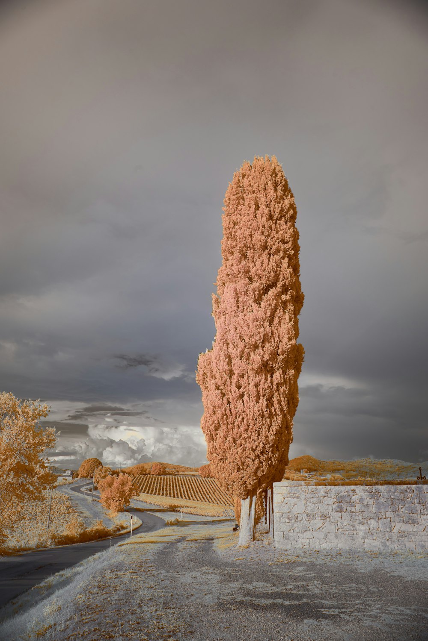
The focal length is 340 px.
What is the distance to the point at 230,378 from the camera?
1577 centimetres

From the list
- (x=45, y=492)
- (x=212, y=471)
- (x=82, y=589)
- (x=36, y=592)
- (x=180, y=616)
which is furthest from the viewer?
(x=45, y=492)

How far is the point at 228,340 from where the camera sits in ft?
52.7

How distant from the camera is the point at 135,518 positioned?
44750 mm

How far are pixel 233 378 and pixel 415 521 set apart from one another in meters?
8.76

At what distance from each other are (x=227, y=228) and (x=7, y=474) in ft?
54.6

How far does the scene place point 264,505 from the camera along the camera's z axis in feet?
58.6

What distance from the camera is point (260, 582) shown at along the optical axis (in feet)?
30.2

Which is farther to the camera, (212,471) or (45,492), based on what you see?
(45,492)

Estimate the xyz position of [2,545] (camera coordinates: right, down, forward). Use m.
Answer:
(-14.10, 15.04, 22.53)

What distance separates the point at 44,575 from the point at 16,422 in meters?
7.04

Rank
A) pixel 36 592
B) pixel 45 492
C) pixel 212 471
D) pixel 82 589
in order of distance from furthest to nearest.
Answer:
pixel 45 492 → pixel 212 471 → pixel 36 592 → pixel 82 589

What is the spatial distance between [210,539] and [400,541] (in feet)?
36.1

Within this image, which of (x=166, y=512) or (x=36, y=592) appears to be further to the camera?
(x=166, y=512)

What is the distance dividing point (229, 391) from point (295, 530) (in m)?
6.10

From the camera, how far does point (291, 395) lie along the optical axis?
1579cm

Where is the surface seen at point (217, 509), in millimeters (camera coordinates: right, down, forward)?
(535, 31492, 56375)

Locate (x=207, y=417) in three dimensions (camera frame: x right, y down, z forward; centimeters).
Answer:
(-29, 455, 1586)

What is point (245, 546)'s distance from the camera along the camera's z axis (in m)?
14.1

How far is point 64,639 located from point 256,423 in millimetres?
9975

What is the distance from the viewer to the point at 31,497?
17484mm

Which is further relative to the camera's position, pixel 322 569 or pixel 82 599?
pixel 322 569

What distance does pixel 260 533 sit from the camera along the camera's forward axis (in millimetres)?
16297
